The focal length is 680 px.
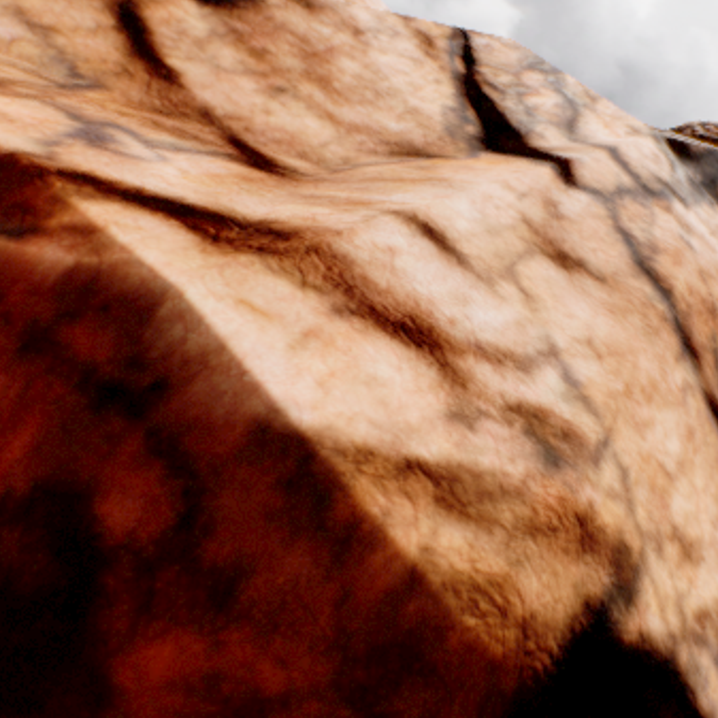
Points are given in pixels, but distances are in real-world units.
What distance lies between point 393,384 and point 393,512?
1.43ft

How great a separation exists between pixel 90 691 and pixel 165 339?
0.86 metres

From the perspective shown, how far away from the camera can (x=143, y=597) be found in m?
1.79

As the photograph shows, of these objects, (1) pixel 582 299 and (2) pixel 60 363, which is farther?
(1) pixel 582 299

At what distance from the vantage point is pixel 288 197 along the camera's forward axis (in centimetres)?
298

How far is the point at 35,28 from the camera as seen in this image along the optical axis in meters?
3.47

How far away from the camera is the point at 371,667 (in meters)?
1.73

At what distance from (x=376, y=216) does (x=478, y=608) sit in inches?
60.3

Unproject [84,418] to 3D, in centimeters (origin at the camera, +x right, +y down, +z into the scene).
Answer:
(-69, 15, 193)

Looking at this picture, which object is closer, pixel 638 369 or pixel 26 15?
pixel 638 369

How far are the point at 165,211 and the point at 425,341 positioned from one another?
97 cm

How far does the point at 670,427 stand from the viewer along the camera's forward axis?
2.85m

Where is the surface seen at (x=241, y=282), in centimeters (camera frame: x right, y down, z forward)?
(-33, -23, 210)

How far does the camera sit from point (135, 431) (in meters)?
1.90

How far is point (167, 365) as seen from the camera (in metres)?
1.94

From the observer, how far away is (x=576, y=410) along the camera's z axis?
2449mm

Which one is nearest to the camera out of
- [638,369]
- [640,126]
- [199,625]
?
[199,625]

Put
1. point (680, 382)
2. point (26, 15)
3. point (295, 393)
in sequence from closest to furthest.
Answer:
point (295, 393) < point (680, 382) < point (26, 15)

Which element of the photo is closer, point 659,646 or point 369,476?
point 369,476

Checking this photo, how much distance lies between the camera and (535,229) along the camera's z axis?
3.20m

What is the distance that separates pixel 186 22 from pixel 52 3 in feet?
2.10

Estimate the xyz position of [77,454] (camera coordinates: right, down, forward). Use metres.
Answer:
(-0.70, 0.24, 1.89)

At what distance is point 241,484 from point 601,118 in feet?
15.0
